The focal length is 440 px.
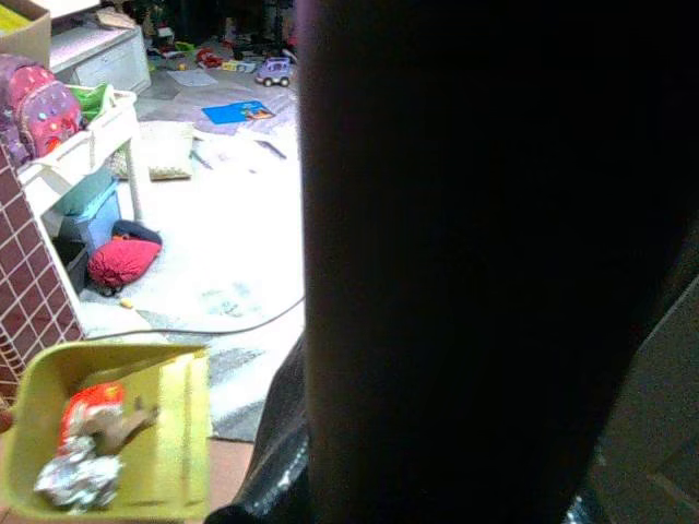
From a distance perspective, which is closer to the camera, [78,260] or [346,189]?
[346,189]

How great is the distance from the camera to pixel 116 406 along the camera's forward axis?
2.149 ft

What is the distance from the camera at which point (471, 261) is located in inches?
2.40

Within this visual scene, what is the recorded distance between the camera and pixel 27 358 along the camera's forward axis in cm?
80.8

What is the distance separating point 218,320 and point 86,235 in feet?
1.37

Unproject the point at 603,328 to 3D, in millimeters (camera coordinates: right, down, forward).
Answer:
(36, 10, 62)

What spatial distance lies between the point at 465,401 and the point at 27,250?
91.6 cm

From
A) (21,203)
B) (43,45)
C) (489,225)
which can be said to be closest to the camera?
(489,225)

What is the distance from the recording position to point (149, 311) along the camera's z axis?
1.14 m

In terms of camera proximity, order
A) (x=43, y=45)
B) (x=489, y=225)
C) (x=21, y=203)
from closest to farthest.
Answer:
(x=489, y=225) → (x=21, y=203) → (x=43, y=45)

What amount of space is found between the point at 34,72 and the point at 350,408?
1098mm

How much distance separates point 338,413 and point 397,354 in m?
0.01

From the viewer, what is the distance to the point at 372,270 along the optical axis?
2.49 inches

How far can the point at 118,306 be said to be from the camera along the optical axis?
1141mm

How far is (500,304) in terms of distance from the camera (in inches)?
2.43

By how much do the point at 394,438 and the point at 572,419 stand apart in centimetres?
2.8

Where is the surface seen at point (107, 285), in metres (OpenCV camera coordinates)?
(-0.618, 0.071, 1.161)

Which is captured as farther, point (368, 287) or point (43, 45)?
point (43, 45)

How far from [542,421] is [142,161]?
4.445ft

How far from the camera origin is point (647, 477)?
0.75 m

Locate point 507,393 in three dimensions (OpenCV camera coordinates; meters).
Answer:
(0.024, 0.020, 0.066)

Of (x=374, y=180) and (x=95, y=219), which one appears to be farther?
(x=95, y=219)

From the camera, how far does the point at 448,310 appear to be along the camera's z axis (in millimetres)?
62
